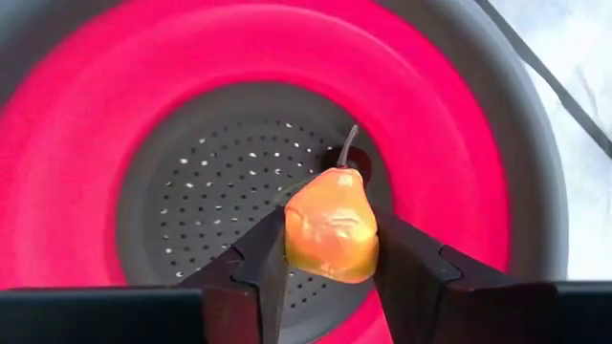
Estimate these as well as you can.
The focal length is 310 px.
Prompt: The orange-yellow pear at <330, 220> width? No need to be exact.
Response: Around 27 mm

